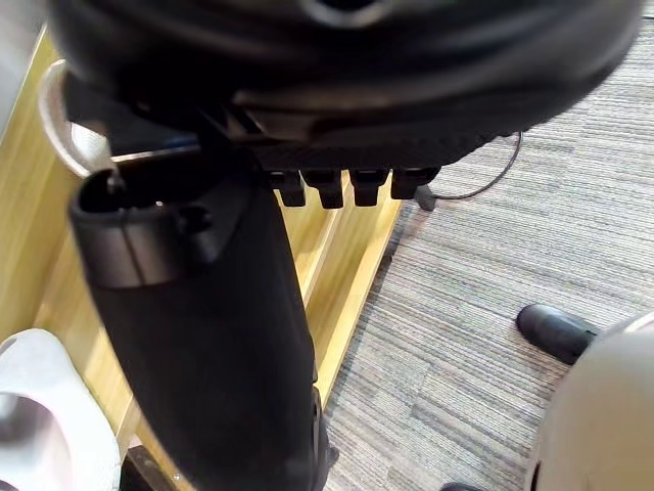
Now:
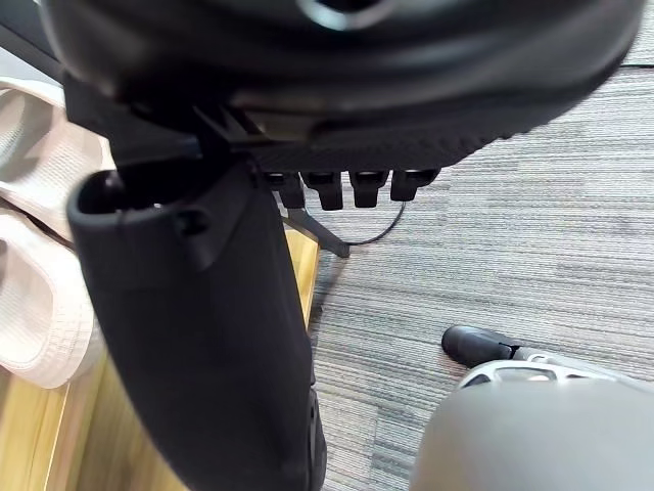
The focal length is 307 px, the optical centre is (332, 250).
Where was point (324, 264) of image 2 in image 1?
[403, 214]
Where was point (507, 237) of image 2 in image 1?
[629, 219]
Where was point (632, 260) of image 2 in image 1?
out of view
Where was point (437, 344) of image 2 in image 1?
[511, 318]
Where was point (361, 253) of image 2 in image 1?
[447, 208]
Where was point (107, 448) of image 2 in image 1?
hidden
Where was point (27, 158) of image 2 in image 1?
hidden
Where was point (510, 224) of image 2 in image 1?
[638, 204]
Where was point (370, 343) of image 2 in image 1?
[435, 302]
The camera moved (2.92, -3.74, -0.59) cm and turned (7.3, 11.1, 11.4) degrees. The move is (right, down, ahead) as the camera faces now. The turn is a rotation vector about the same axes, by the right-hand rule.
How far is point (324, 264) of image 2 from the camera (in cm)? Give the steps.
Same point in image 1: (403, 214)
Lens distortion: small
Corrected for the turn = (403, 214) rotated by (-7.3, -11.1, -11.4) degrees = (338, 246)
Parallax in y = 246 - 264 = -18 px
Pixels from centre = 246 - 250 = -4 px
Depth = (focal length × move down - pixels from centre × move ahead) / parallax = (307 × (-3.74) - (-4) × (-0.59)) / (-18) = (-1148.18 - 2.36) / (-18) = -1150.54 / (-18) = 63.9 cm
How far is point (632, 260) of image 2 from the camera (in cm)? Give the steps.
Same point in image 1: out of view, so can't triangulate
Estimated depth ≈ 46.5 cm
